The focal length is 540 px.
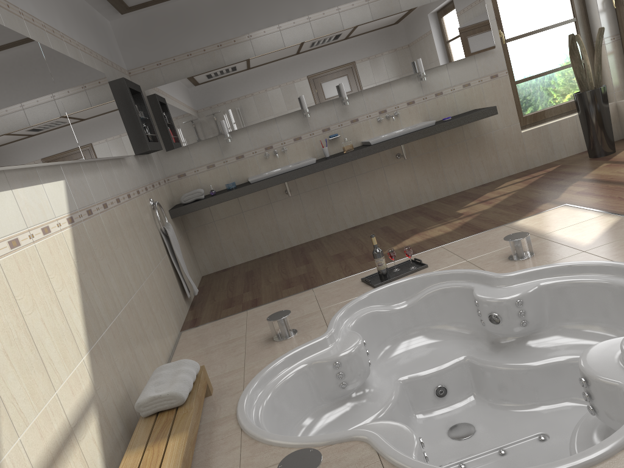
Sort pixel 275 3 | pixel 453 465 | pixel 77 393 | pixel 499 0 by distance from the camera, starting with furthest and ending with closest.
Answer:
pixel 499 0
pixel 275 3
pixel 453 465
pixel 77 393

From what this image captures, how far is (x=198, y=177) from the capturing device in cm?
540

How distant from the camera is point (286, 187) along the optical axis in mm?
5251

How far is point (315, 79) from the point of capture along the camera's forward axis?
5.28 m

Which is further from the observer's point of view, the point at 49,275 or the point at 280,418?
the point at 280,418

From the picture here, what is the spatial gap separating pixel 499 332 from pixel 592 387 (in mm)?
962

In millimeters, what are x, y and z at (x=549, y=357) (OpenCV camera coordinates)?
(1248, 649, 2841)

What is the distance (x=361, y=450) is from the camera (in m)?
1.89

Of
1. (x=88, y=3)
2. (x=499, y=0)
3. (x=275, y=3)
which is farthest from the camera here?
(x=499, y=0)

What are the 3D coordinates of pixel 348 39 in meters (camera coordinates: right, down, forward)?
(0.35, -1.89, 5.25)

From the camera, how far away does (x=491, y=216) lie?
437cm

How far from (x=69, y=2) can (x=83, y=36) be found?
24cm

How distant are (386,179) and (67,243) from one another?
147 inches

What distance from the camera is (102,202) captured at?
3.10 metres

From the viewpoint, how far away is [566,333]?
9.58 feet

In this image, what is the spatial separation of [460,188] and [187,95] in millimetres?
2930

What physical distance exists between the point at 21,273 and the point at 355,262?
2.73m

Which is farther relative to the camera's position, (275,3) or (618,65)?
(618,65)

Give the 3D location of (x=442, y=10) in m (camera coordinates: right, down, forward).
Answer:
(1.28, -2.19, 5.30)

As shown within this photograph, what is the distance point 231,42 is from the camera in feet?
17.1

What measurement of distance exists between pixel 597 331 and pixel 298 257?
9.08ft

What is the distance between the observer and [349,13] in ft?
17.4

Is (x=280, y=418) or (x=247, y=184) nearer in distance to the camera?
(x=280, y=418)
